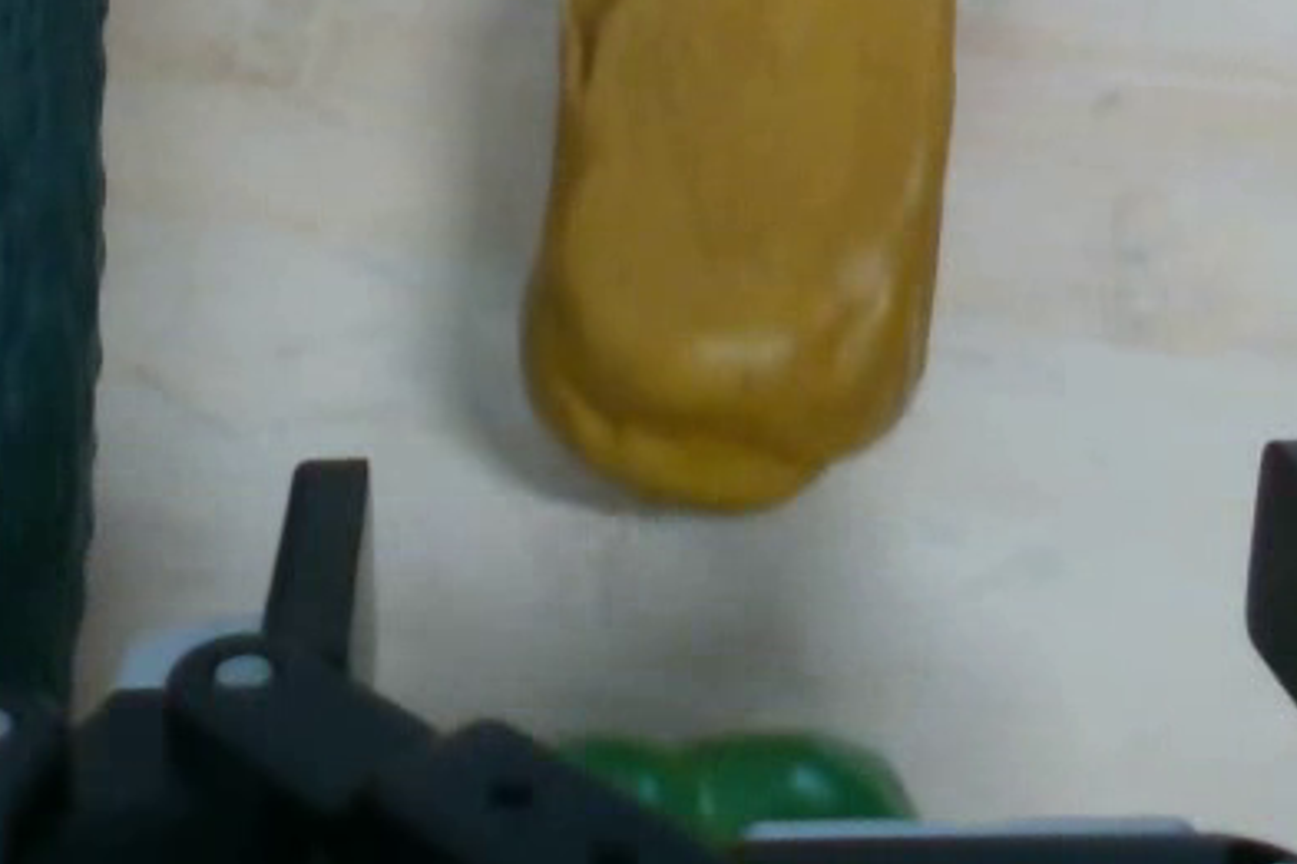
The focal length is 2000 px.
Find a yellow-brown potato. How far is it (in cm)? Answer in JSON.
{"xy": [746, 170], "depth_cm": 24.6}
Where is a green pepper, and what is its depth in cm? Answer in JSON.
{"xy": [729, 776], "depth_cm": 22.2}
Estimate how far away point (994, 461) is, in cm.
28.1
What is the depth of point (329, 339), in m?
0.283
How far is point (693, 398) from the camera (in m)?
0.242
